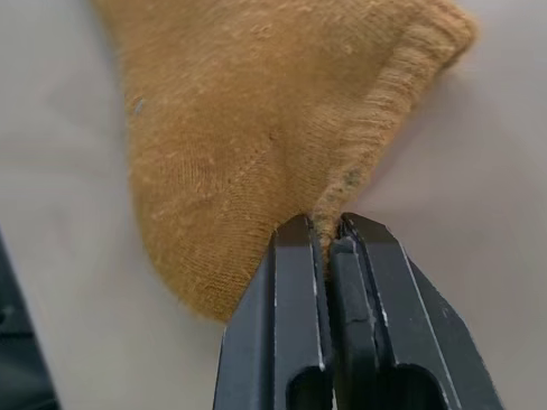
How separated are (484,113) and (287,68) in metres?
0.045

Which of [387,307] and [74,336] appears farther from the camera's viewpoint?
[74,336]

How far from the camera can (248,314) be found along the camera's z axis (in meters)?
0.065

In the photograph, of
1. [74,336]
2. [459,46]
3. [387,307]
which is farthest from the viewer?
[74,336]

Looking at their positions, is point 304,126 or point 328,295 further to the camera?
point 304,126

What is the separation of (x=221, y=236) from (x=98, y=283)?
0.144 feet

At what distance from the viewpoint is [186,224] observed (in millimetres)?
106

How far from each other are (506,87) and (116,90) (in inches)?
4.45

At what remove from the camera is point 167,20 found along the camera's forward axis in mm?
123

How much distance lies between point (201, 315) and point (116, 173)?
54mm

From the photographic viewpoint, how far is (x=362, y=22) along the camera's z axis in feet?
0.305

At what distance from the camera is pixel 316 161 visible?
9.6 centimetres

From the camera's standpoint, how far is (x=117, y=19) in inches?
5.14

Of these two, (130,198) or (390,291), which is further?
(130,198)

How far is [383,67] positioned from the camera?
0.091m

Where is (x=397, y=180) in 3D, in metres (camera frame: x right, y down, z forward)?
(0.026, -0.005, 0.093)

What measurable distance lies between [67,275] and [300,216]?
2.94 inches

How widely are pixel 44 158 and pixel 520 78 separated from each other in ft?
0.447

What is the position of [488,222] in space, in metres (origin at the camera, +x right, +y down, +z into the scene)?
(0.045, 0.004, 0.091)

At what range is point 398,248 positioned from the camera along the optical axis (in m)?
0.075

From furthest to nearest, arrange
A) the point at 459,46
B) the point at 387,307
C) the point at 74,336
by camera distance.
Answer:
the point at 74,336, the point at 459,46, the point at 387,307

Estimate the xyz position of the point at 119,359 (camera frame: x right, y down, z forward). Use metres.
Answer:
(-0.040, 0.040, 0.116)

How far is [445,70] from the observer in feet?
0.298
